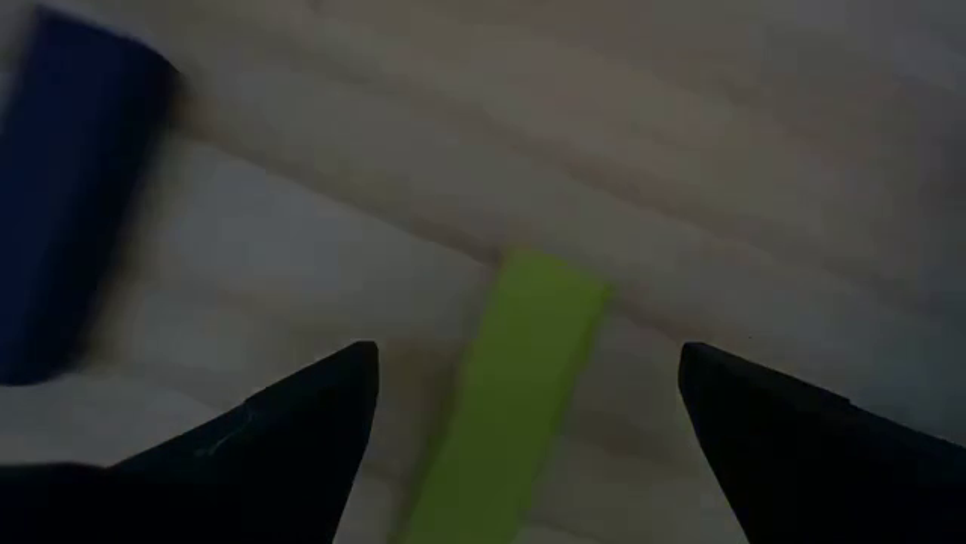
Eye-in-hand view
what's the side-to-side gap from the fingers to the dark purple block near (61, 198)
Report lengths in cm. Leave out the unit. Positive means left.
9.8
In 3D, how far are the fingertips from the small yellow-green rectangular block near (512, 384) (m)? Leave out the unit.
0.010
